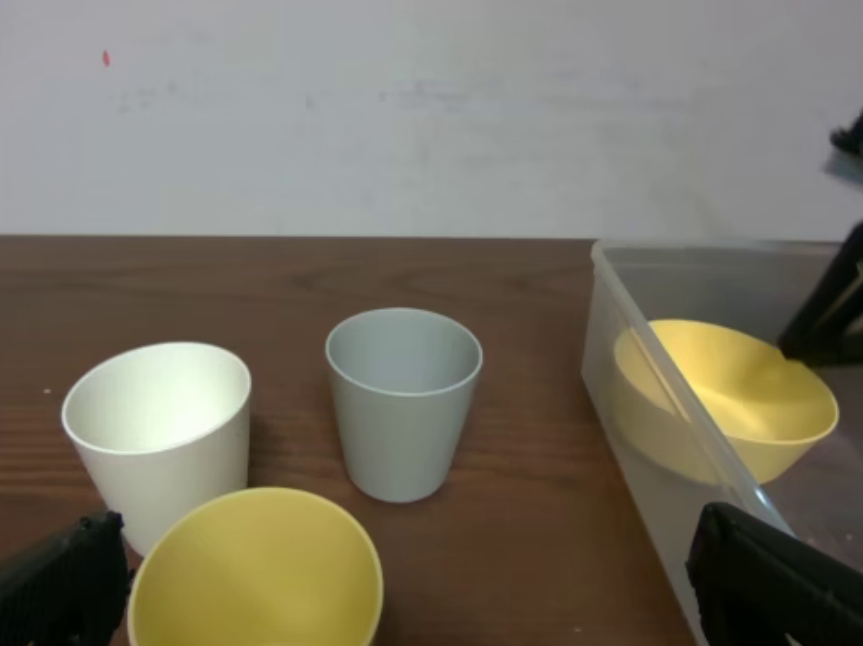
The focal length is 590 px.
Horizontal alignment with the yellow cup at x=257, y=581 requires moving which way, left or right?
left
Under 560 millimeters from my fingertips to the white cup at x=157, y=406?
yep
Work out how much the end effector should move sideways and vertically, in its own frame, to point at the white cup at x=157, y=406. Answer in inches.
left by 4.7 inches, then down by 3.6 inches
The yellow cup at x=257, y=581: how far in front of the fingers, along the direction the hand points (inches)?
3.5 inches
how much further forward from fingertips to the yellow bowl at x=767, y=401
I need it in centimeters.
23.0 centimeters
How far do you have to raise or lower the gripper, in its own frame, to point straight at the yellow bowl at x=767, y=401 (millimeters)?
down by 123 millimeters
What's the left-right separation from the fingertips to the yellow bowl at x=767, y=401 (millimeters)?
right by 224 millimeters
